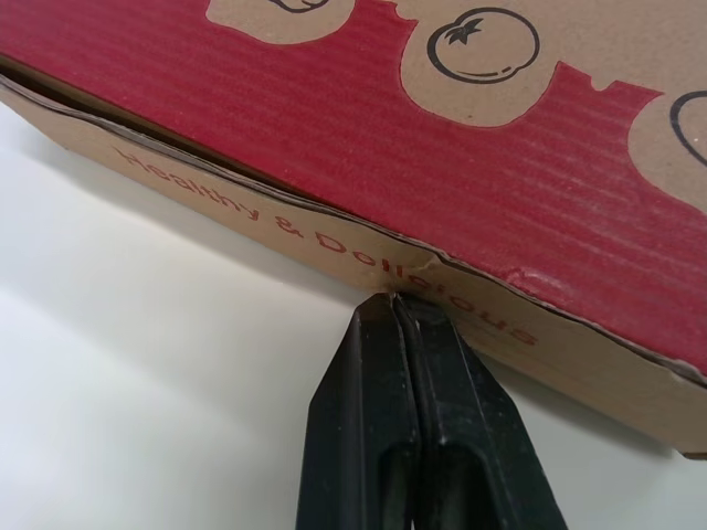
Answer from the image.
Operator: Relative to the camera, is the spot at column 156, row 268 farther off than the spot at column 533, row 189?
Robot: yep
Operator: Find the depth of the spot at column 260, row 162. (in cm)
Robot: about 7.9 cm
Operator: Give the 3D distance separating the spot at column 260, row 162 and the spot at column 533, row 189. (in cm)
Robot: about 4.8 cm
Operator: Estimate the distance from the camera to the spot at column 430, row 197. (in cm)
Robot: about 7.4 cm
Operator: Measure how far the spot at column 307, row 173 and the spot at column 162, row 98 are from each other. (in cm)
Robot: about 3.5 cm
